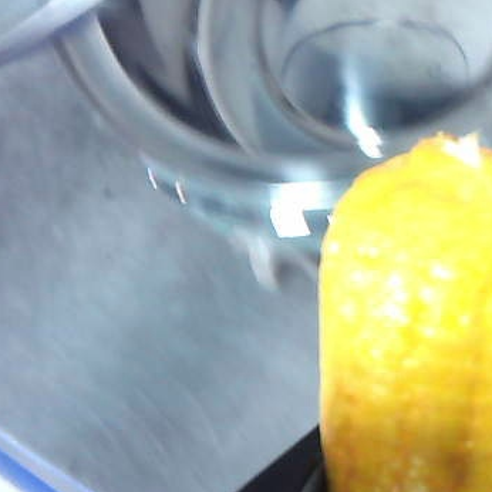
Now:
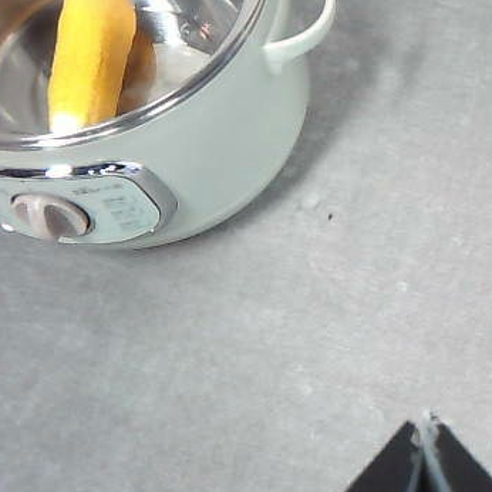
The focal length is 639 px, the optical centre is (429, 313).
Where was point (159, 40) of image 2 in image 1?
out of view
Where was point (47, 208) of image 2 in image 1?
[276, 253]
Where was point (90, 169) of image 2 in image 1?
hidden
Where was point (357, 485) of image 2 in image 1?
on the gripper
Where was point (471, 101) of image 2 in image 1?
out of view
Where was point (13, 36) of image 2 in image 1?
out of view
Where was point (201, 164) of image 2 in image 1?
hidden
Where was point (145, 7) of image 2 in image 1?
out of view
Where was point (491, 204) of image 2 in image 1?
out of view
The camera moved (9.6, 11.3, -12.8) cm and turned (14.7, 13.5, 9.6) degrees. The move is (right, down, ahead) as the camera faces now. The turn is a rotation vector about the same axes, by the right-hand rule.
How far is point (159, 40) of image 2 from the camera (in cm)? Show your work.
Same point in image 1: out of view, so can't triangulate
Estimated depth ~ 48.8 cm
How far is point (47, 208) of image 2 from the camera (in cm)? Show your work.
Same point in image 1: (276, 253)
Lens distortion: small
With the camera's turn undone = (276, 253) rotated by (-14.7, -13.5, -9.6) degrees = (106, 463)
Parallax in y = 463 - 208 = 255 px
Pixels from centre = 463 - 313 = 150 px
Depth = (focal length * move down - pixels from centre * move ahead) / parallax = (639 * 11.3 - 150 * (-12.8)) / 255 = (7220.7 - (-1920)) / 255 = 9140.7 / 255 = 35.8 cm
